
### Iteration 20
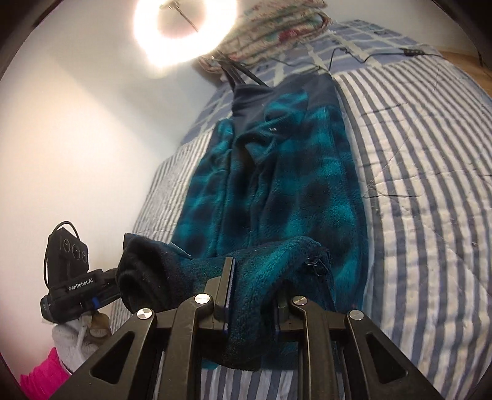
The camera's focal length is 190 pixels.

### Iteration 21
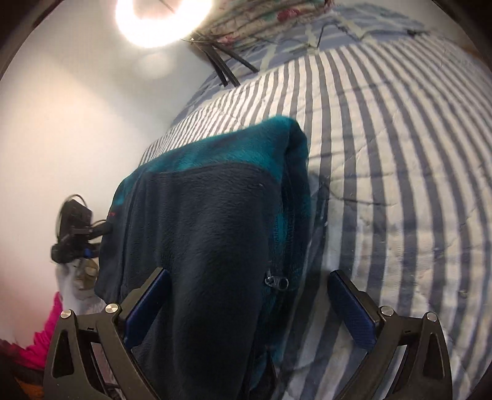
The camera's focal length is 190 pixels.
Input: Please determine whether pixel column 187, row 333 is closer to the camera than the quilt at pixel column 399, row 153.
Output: Yes.
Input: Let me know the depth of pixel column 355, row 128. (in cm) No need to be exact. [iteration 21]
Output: Its depth is about 14 cm.
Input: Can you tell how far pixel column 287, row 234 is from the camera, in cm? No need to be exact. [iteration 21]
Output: Depth: 12 cm.
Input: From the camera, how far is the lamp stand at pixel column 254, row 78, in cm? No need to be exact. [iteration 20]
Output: I'd estimate 42 cm.
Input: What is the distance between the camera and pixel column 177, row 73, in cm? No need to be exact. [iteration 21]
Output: That's 66 cm.
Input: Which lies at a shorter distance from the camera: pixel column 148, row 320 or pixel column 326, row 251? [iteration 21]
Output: Pixel column 148, row 320 is the nearer one.
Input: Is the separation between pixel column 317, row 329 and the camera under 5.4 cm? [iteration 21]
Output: No.
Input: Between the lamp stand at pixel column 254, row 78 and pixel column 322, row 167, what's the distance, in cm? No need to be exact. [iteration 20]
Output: About 40 cm.
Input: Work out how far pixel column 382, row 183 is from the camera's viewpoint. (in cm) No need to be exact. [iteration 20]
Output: That's 16 cm.
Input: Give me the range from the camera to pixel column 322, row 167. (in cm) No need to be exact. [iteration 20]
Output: It's 18 cm away.
